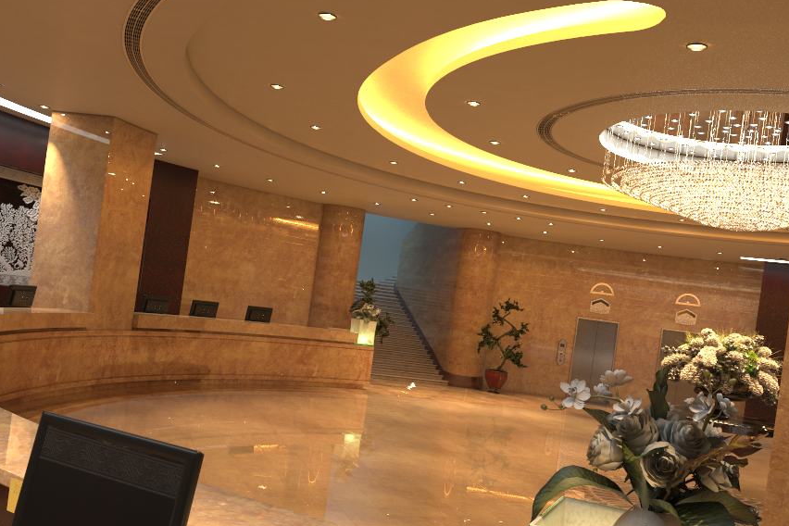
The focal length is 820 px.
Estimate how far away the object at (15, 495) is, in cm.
267.6
